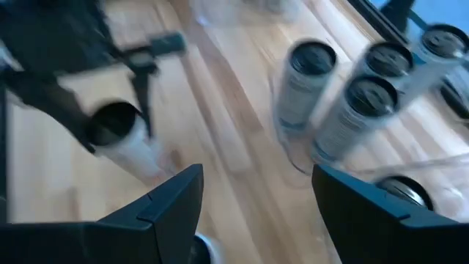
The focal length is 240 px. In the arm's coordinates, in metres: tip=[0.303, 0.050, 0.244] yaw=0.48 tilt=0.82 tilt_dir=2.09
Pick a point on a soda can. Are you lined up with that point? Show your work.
Soda can: pixel (438, 50)
Going straight down, the gripper lands at: (255, 225)
Error right in the picture ≈ 0.213 m
Error up in the picture ≈ 0.172 m
Picture right, in the arm's axes = (cos(yaw), sin(yaw)) = (cos(0.48), sin(0.48)) = (0.887, 0.462)
Picture up, in the arm's axes = (-sin(yaw), cos(yaw)) = (-0.462, 0.887)
Move = error right × picture right + error up × picture up = 0.213 × (0.887, 0.462) + 0.172 × (-0.462, 0.887) = (0.109, 0.251) m
New position = tip + move = (0.303, 0.050) + (0.109, 0.251) = (0.412, 0.301) m
Distance to move = √(0.109² + 0.251²) = 0.274 m
Lined up (within 0.02 m)? 0.274 ≥ 0.02, so no
